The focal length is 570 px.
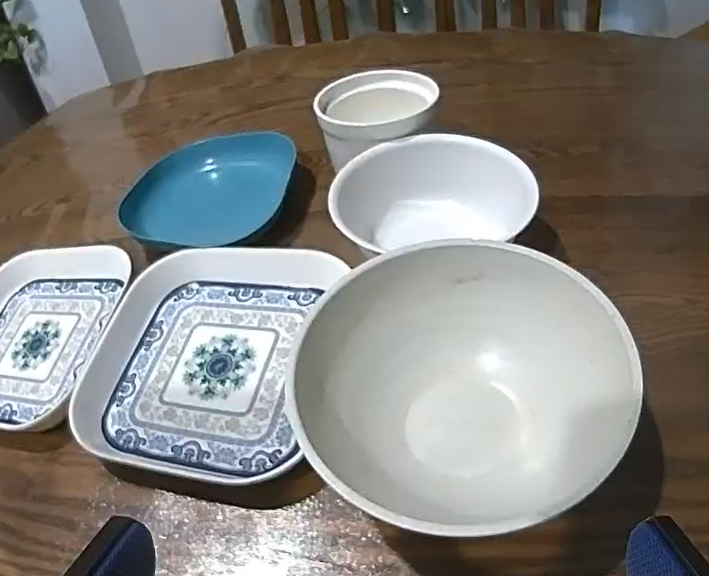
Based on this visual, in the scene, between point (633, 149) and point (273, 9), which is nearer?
point (633, 149)

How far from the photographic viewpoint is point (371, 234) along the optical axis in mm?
343

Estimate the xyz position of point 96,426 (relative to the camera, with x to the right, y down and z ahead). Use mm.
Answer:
(-140, 71, 275)

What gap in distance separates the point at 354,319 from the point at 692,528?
18.0 centimetres

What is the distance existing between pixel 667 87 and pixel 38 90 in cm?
145.6

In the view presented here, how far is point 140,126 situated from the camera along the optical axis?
1.751 ft

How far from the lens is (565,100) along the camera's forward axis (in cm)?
45.5

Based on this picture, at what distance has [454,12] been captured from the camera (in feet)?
3.602

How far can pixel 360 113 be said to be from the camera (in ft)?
1.272

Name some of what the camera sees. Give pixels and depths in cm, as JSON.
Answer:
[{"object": "large white bowl", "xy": [467, 385], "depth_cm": 25.9}, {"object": "straight-walled white cup", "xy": [377, 105], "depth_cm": 38.9}, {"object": "smaller white bowl", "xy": [432, 193], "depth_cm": 35.3}]

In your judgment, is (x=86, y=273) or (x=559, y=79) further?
(x=559, y=79)

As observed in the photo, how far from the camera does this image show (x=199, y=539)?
0.231 m

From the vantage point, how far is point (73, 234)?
1.376 ft

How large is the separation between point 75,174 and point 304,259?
30.7 cm

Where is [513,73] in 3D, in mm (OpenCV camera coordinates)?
(148, -209, 501)

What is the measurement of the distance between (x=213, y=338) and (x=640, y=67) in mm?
490

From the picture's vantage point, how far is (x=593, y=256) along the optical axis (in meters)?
0.318
